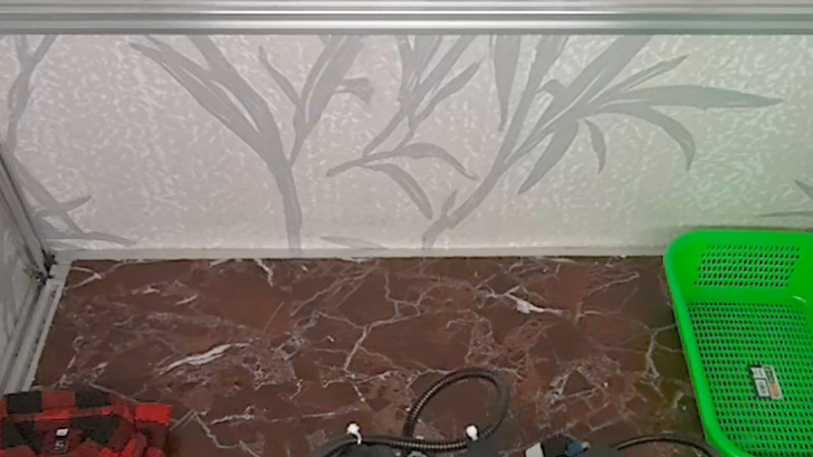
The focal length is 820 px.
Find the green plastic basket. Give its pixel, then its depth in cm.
(801, 374), 110.9 cm
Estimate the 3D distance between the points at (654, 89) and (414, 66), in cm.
31.6
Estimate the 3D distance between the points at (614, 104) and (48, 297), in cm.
86.1
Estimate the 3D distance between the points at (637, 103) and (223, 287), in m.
0.64
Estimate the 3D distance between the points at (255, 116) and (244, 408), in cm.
39.2
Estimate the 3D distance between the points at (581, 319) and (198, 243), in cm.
59.4
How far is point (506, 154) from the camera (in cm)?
116.7
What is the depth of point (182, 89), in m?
1.07
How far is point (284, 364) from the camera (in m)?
1.12
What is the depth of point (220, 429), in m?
1.06
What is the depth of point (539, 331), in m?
1.16
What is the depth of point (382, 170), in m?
1.18
